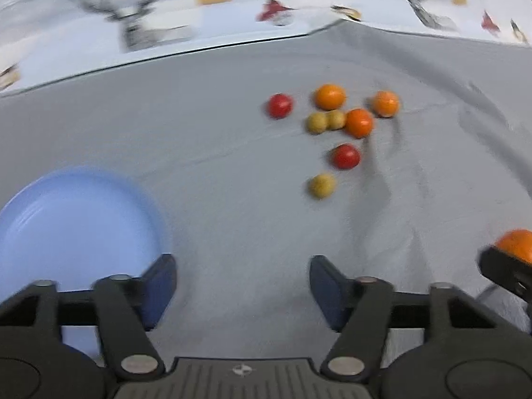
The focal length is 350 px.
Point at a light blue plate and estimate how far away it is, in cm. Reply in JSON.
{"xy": [78, 227], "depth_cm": 32.7}
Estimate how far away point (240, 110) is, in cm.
44.5
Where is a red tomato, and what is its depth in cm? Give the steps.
Location: (345, 156)
Endpoints: (331, 156), (360, 156)
Size in pixels = 360 - 331 = 29 px
True size ≈ 3.5 cm
Distance from the camera = focal length × true size / size in pixels = 350 × 3.5 / 29 = 42.2 cm
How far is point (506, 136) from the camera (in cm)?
43.9
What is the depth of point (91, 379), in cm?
5.2
